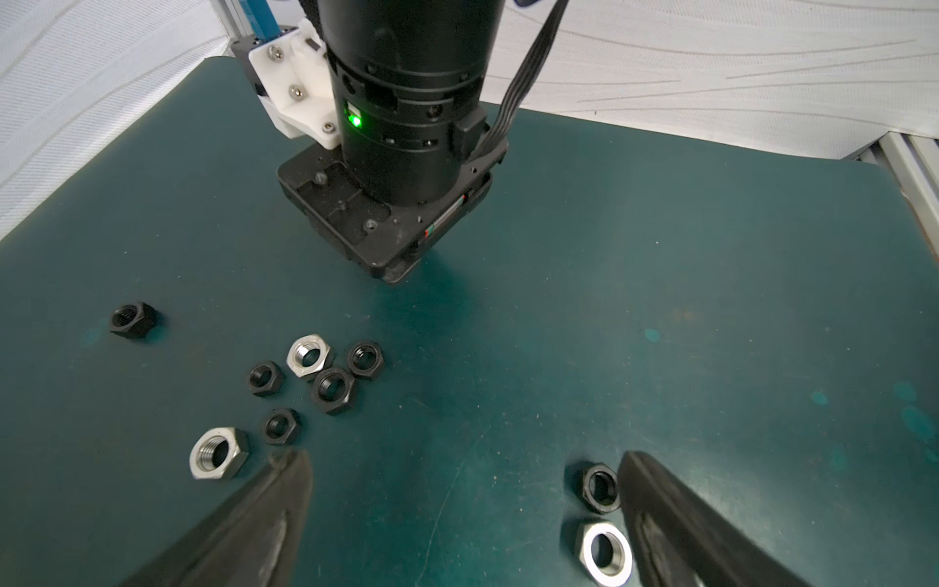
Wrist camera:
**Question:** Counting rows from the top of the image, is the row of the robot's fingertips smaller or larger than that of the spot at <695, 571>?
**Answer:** The row number is smaller for the robot's fingertips.

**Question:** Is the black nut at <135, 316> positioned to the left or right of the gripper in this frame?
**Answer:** It's left for the black nut at <135, 316>.

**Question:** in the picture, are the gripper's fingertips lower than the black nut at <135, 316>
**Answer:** Yes.

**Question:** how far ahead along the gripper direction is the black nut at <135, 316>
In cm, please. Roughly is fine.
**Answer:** 12cm.

